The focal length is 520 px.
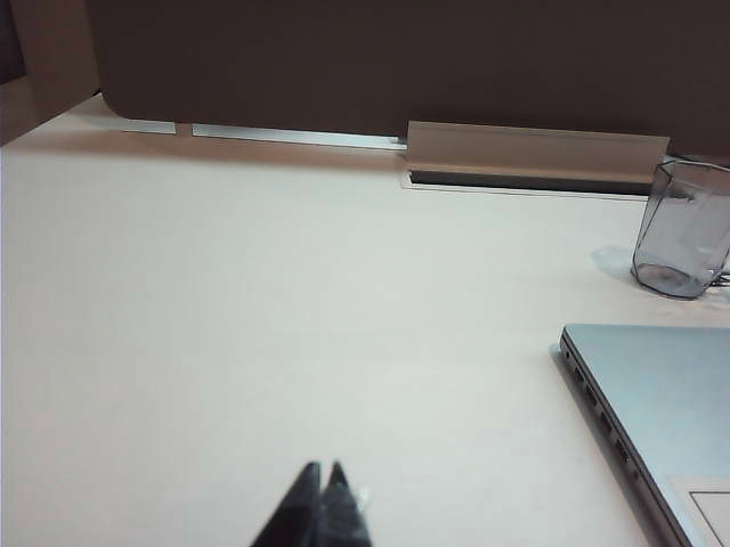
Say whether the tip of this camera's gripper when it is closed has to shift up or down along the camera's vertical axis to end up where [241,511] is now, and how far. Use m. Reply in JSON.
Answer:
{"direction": "down", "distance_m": 0.077}

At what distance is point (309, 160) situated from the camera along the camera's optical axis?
0.71 meters

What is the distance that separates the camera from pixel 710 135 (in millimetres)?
763

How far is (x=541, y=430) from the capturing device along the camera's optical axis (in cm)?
31.1

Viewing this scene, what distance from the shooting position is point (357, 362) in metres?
0.35

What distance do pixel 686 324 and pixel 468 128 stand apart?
40.3cm

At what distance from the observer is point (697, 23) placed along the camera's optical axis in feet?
2.20

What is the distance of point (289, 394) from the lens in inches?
12.65

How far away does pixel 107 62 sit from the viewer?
0.69 m

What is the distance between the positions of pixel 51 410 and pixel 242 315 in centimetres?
13.4

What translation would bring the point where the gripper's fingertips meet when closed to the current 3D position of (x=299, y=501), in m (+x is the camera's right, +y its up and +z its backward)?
(-0.003, 0.001, 0.010)

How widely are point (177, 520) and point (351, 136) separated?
1.983ft

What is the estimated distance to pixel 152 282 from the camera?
1.380 feet

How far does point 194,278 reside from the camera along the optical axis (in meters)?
0.43

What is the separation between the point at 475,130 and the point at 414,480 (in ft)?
1.83

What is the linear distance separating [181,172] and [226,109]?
0.15 metres

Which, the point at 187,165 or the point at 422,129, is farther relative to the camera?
the point at 422,129

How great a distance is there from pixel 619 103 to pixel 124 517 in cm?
75.9

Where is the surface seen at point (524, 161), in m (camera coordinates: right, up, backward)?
(0.214, 0.163, -0.743)

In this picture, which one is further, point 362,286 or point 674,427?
point 362,286

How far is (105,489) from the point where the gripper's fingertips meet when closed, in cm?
21.5

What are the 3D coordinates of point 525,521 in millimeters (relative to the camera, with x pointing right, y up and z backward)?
(75, -122, -258)

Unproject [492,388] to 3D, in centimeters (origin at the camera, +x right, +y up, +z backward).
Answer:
(7.7, -7.4, -34.0)

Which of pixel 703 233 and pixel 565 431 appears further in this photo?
pixel 703 233

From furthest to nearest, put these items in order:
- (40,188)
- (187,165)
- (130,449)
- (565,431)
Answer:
(187,165)
(40,188)
(565,431)
(130,449)

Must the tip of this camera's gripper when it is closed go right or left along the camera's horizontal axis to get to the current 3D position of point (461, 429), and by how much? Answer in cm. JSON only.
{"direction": "right", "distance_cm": 6.1}

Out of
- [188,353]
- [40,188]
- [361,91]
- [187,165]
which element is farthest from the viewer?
[361,91]
